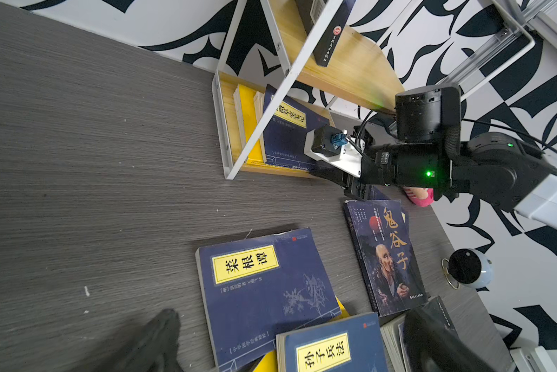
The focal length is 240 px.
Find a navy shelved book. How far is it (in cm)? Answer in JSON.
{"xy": [268, 293], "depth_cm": 31.4}
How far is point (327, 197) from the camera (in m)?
0.505
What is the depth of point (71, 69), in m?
0.327
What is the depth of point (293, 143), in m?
0.425
